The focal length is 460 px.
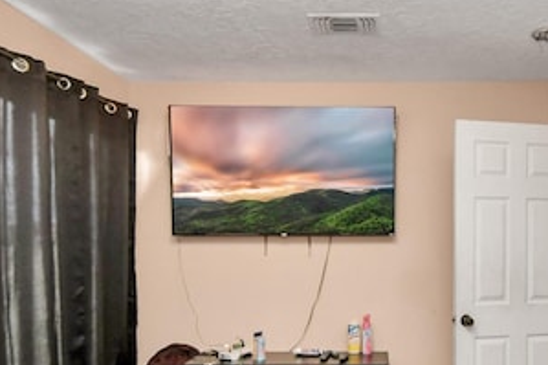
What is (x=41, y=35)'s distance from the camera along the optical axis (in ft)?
9.45

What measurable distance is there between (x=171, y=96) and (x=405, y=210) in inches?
70.6

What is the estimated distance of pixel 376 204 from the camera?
3057 millimetres

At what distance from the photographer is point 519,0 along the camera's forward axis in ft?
6.83

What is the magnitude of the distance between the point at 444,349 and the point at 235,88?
2.30 m

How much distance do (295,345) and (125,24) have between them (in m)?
2.11

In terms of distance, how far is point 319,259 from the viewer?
315cm

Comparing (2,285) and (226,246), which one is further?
(226,246)

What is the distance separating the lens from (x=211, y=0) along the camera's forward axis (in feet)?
7.96

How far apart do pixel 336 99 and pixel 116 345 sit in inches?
84.8

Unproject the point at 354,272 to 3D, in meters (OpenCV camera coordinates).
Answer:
(0.57, 0.63, 3.08)

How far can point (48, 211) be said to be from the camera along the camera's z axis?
263cm

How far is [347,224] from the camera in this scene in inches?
121

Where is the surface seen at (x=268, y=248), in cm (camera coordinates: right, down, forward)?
(-1, 48, 325)

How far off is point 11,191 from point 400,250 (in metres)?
2.15

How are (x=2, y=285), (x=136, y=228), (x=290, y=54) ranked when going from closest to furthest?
(x=2, y=285), (x=290, y=54), (x=136, y=228)

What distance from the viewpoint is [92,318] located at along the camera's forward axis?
2.83m

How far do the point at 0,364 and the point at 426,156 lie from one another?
102 inches

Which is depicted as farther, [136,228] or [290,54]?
[136,228]

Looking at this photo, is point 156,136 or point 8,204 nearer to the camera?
point 8,204

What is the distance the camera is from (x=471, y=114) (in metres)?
3.07

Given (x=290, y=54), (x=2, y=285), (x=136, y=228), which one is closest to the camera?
(x=2, y=285)

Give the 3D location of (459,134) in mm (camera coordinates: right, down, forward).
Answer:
(1084, -275, 2571)
